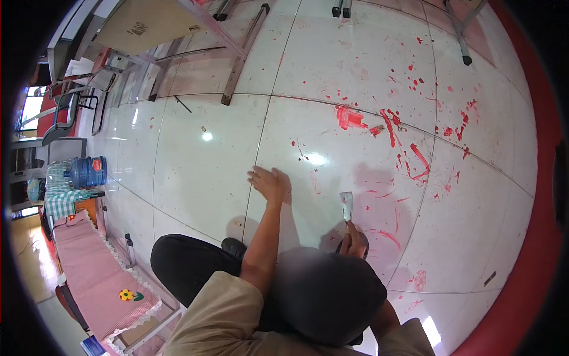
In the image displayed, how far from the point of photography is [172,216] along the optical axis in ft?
2.59

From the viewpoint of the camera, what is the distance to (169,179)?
0.77 meters

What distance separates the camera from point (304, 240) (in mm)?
618

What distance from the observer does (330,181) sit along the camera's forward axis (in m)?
0.58

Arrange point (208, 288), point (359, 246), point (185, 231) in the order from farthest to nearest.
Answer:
1. point (185, 231)
2. point (359, 246)
3. point (208, 288)

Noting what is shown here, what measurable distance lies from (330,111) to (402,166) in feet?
0.99

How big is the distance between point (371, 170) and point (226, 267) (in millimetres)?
497

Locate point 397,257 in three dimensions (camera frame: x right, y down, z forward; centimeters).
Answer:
(39.7, 26.4, 54.4)

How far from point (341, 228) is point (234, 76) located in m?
0.69

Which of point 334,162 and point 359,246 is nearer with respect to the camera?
point 359,246

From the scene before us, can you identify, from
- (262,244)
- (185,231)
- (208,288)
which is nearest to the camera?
(208,288)

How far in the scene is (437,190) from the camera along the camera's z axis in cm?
49.1

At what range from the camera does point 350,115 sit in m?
0.54

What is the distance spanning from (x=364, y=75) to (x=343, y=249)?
1.904 feet

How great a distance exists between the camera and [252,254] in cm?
40.0

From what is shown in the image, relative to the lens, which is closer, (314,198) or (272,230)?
(272,230)

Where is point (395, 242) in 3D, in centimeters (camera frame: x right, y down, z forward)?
(37.4, 20.1, 54.5)

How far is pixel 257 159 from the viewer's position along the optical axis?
0.63 m

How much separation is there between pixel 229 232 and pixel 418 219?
72.1 centimetres

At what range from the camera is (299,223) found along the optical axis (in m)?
0.62

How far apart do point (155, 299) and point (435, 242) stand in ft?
4.49

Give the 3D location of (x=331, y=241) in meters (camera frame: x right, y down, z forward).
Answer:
(0.144, 0.191, 0.594)

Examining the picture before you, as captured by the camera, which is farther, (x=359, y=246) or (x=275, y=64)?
(x=275, y=64)
